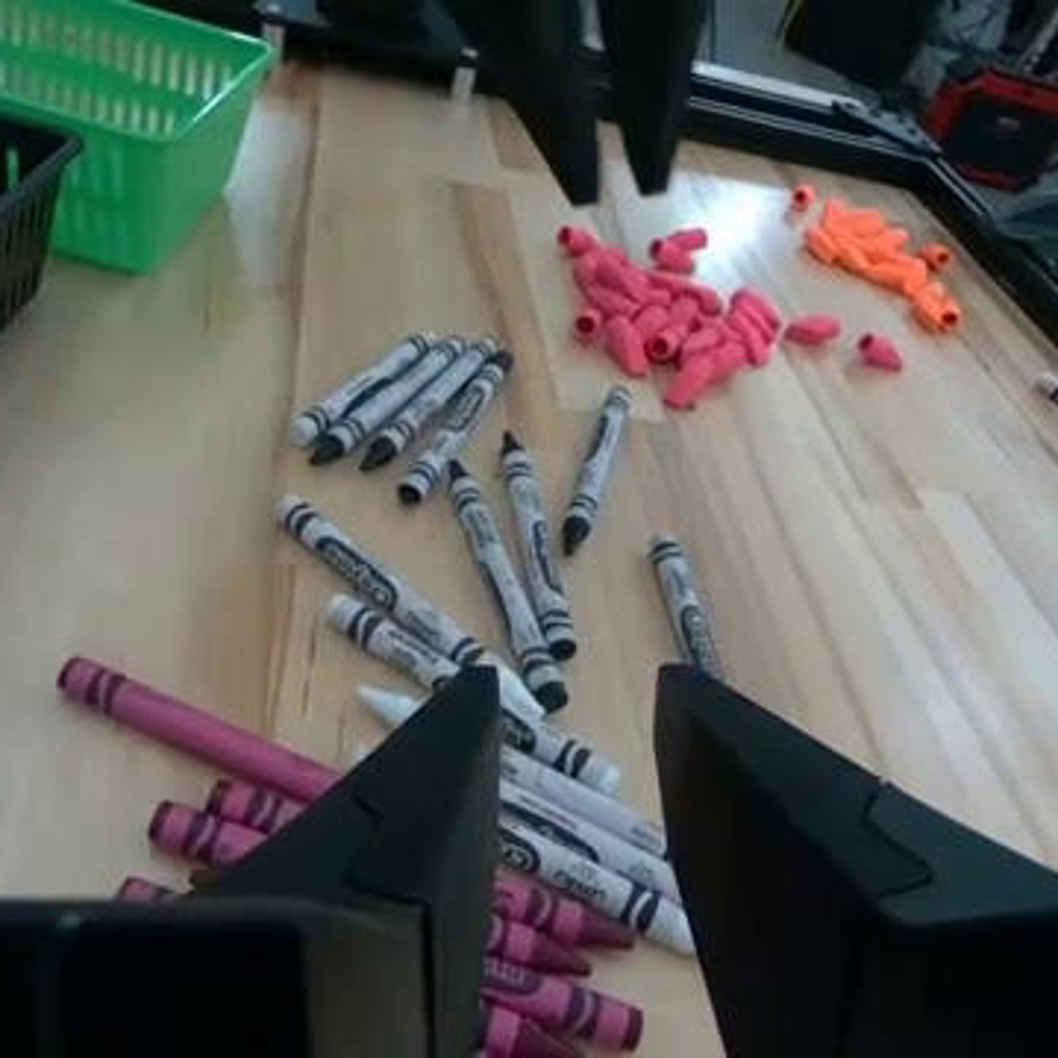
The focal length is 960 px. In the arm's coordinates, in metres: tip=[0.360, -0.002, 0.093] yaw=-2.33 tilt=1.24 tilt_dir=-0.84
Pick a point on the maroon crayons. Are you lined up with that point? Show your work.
Maroon crayons: at (565, 1006)
Where the gripper would land if lowered vertically: (415, 1050)
Offset right in the picture: about 0.028 m
Offset up in the picture: about 0.008 m
Picture right, in the arm's axes = (cos(yaw), sin(yaw)) = (cos(-2.33), sin(-2.33)) = (-0.688, -0.725)
Picture up, in the arm's axes = (-sin(yaw), cos(yaw)) = (0.725, -0.688)
Move = offset right * picture right + offset up * picture up = 0.028 * (-0.688, -0.725) + 0.008 * (0.725, -0.688) = (-0.013, -0.026) m
Goal = tip + move = (0.360, -0.002) + (-0.013, -0.026) = (0.347, -0.028) m
Length of the move = sqrt((-0.013)^2 + (-0.026)^2) = 0.029 m
Lined up (within 0.02 m)? 0.029 >= 0.02, so no
